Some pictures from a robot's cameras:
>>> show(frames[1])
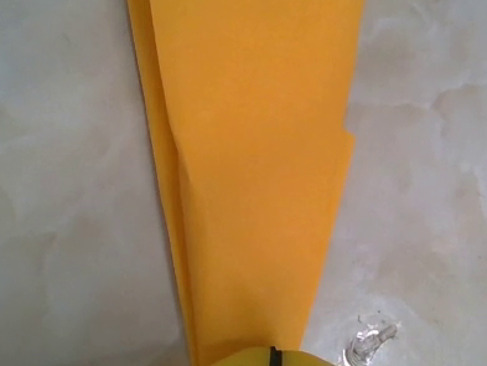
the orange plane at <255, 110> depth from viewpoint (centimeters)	10.4
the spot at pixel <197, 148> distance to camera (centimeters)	9.7
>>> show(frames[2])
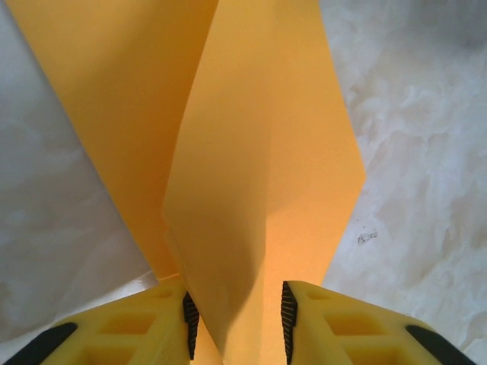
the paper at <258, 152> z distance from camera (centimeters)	9.8
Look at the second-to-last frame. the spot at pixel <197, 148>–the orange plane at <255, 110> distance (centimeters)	1.6
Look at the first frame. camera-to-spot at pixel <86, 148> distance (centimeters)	9.3
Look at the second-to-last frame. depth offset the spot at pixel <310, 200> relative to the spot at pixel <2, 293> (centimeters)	2.1
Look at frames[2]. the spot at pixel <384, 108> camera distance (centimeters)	14.1
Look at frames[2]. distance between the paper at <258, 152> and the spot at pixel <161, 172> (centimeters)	3.3
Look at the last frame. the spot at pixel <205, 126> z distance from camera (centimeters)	8.5
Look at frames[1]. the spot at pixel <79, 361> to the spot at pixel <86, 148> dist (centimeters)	3.8
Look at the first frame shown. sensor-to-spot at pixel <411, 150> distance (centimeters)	12.0
